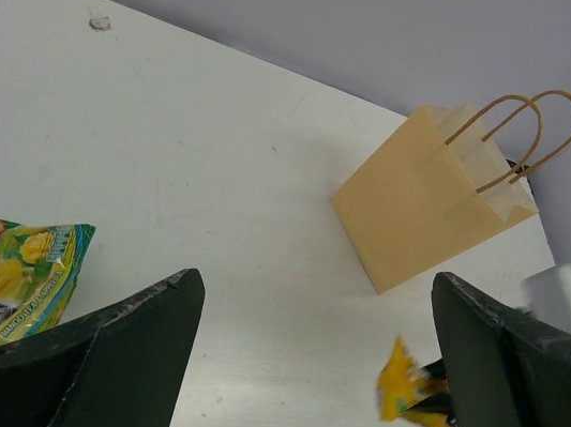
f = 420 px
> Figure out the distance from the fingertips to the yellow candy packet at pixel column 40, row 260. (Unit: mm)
Around 320 millimetres.
